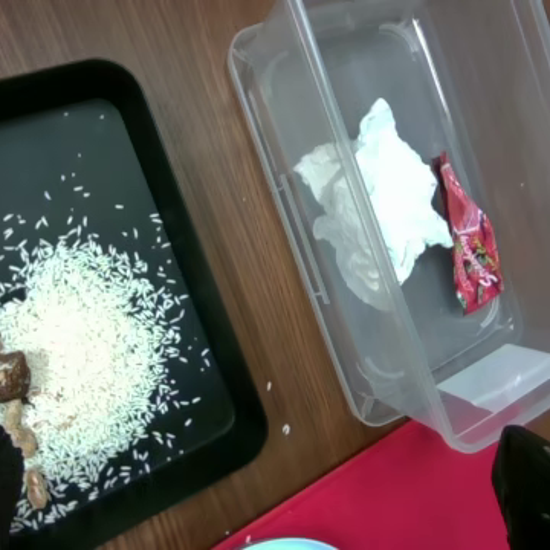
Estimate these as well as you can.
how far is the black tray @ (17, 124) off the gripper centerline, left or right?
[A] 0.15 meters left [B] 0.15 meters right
A
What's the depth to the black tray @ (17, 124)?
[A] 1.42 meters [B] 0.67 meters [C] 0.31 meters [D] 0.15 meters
C
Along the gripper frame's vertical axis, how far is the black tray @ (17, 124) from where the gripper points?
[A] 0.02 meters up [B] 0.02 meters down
A
